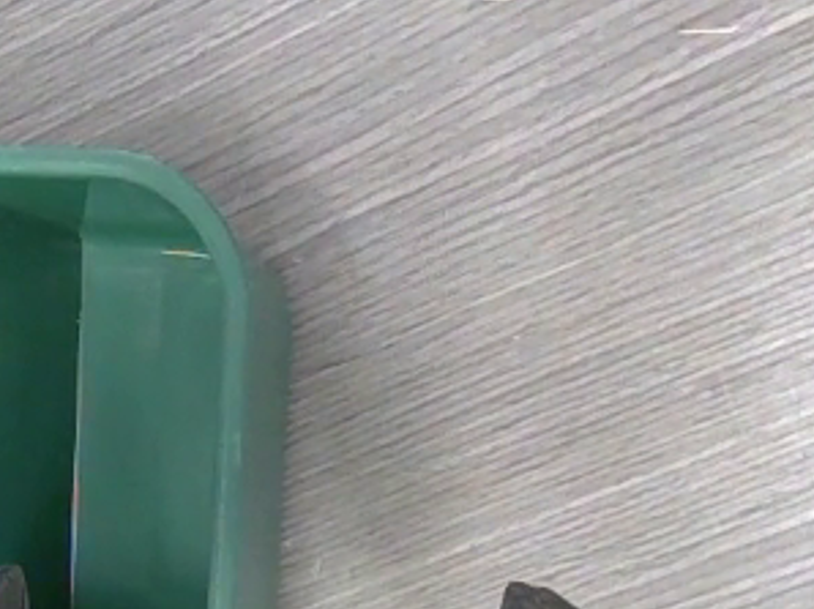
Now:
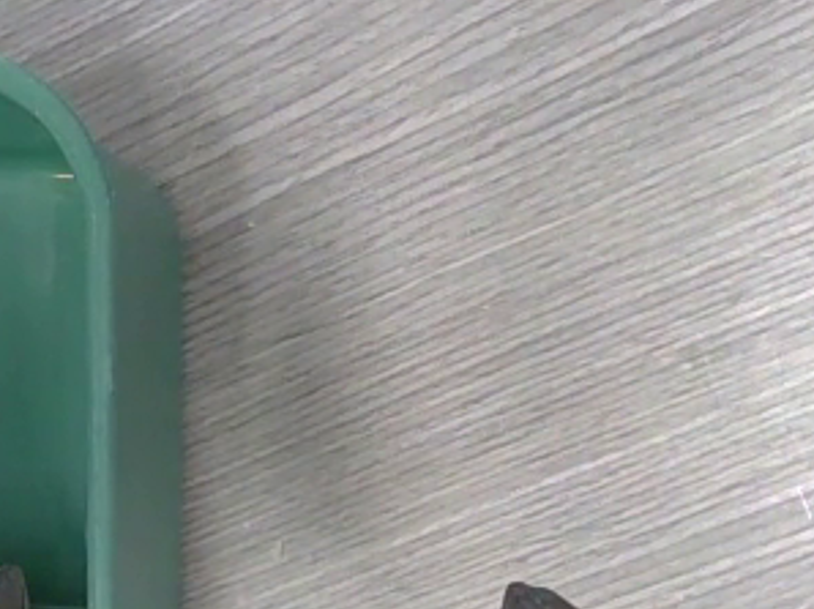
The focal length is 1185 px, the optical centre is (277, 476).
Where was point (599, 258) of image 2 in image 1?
[623, 292]
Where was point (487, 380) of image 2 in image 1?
[517, 407]
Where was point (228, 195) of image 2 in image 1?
[275, 233]
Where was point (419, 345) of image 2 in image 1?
[452, 374]
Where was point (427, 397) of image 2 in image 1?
[460, 422]
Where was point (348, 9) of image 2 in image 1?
[388, 62]
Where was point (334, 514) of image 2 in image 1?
[371, 533]
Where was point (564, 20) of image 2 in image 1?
[589, 71]
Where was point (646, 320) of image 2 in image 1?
[667, 351]
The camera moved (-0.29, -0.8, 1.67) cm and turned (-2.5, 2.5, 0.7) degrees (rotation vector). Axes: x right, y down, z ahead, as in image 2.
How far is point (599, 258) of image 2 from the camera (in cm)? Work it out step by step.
Match in image 1: (623, 292)
Lens distortion: small
With the camera's turn undone = (623, 292) rotated by (2.5, -2.5, -0.7) degrees = (567, 237)
Disparity in x = 567 - 599 = -32 px
Pixels from centre = 567 - 277 = 290 px
Depth = (focal length × move right - pixels from centre × move ahead) / disparity = (1185 × (-0.29) - 290 × 1.67) / (-32) = (-343.65 - 484.3) / (-32) = -827.95 / (-32) = 25.9 cm
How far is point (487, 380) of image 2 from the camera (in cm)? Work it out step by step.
Match in image 1: (517, 407)
Lens distortion: small
With the camera's turn undone = (517, 407) rotated by (2.5, -2.5, -0.7) degrees = (463, 353)
Disparity in y = 353 - 380 = -27 px
Pixels from centre = 353 - 476 = -123 px
Depth = (focal length × move down - pixels from centre × move ahead) / disparity = (1185 × (-0.8) - (-123) × 1.67) / (-27) = (-948 - (-205.41)) / (-27) = -742.59 / (-27) = 27.5 cm
